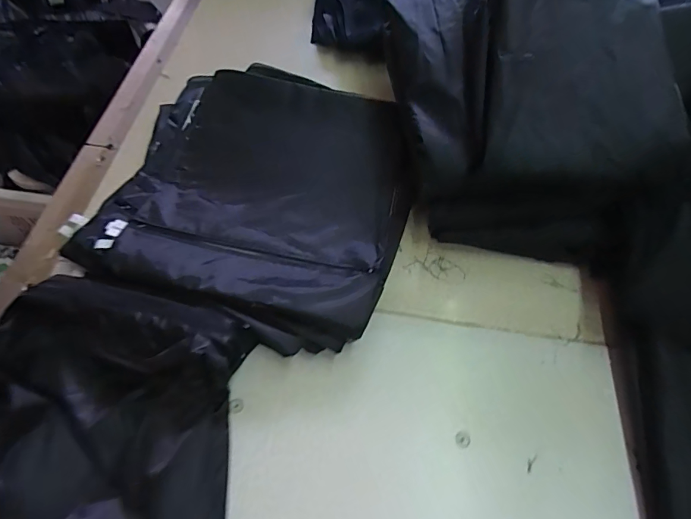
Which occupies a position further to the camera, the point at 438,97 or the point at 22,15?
the point at 22,15

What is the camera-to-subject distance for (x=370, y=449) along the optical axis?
1.305ft

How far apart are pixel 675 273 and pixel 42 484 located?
0.57 meters

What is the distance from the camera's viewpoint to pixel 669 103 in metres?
0.43

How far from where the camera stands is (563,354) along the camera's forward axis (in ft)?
1.45

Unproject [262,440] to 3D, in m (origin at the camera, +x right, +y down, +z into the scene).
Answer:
(-0.078, 0.170, 0.394)

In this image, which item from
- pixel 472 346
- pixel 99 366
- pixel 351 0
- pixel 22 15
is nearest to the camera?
pixel 99 366

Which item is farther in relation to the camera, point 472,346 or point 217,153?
point 217,153

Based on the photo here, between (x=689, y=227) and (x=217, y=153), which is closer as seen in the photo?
(x=689, y=227)

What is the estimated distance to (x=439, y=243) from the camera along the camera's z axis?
0.50 meters

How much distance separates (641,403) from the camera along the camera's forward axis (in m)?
0.40

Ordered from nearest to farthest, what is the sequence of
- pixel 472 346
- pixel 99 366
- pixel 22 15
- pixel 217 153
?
pixel 99 366
pixel 472 346
pixel 217 153
pixel 22 15

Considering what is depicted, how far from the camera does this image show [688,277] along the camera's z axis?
0.38 m

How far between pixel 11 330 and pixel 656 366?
1.973ft

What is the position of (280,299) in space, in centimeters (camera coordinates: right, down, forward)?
(-6.4, 3.9, 41.2)

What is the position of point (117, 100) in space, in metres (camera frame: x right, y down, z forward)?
(-0.324, -0.226, 0.593)

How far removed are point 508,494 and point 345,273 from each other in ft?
0.84

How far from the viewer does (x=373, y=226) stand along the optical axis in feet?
1.60

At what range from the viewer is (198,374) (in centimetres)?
35.5

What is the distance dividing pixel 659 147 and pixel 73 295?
58.5cm

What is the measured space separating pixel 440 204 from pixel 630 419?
0.28 meters

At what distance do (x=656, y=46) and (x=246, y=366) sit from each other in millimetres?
551

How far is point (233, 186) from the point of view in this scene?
0.52 m
